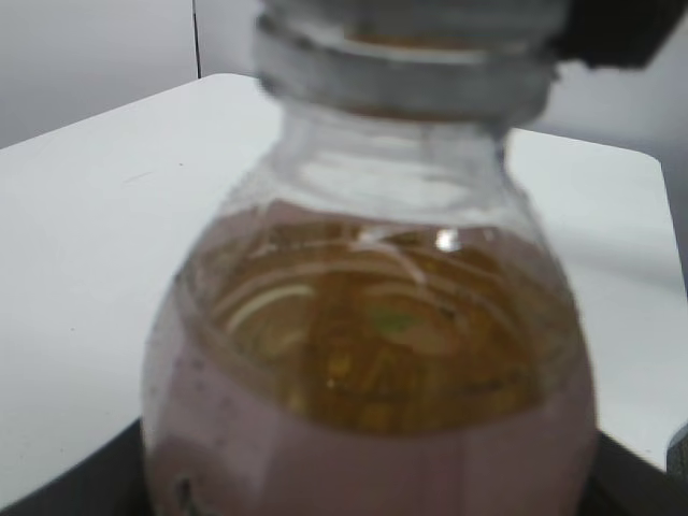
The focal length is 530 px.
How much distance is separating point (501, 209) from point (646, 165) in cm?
21.9

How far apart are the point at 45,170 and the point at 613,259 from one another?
0.469 metres

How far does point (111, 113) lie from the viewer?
58.7 centimetres

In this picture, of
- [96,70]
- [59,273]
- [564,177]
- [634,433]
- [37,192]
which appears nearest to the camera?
[634,433]

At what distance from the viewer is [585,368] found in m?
0.297

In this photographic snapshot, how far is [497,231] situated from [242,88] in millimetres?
426

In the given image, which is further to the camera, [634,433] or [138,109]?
[138,109]

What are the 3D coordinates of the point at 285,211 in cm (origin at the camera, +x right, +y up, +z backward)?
(-4.6, 2.3, -41.7)

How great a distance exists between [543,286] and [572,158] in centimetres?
25.3

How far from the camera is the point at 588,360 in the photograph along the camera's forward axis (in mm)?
301

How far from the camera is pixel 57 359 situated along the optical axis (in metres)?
0.279

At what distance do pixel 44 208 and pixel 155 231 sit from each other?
0.094 meters

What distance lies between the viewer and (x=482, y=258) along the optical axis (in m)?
0.382

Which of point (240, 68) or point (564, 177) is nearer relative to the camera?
point (564, 177)

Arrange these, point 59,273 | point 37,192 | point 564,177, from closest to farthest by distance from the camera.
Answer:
point 59,273 < point 37,192 < point 564,177

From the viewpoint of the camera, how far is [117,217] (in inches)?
15.88

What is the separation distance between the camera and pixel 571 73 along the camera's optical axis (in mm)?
594

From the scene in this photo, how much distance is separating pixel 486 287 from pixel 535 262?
0.055 m

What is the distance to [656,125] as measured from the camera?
0.582 m

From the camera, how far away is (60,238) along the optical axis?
1.230 feet

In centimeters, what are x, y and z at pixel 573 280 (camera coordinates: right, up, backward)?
(16.0, -2.8, -37.1)

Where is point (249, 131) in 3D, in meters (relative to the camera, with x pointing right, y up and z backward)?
(-0.101, 0.118, -0.572)

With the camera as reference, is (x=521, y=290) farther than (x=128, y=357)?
Yes
